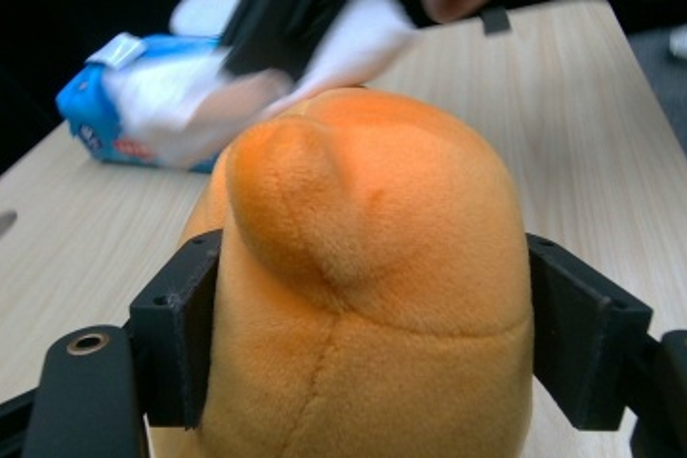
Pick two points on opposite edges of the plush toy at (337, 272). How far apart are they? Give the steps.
Real size ≈ 5.5 cm
Edges: (220, 272), (527, 272)
Size in the image = 527 - 220 = 307 px
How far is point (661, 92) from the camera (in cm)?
115.1
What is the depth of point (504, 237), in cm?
7.1
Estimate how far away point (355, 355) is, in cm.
6.3
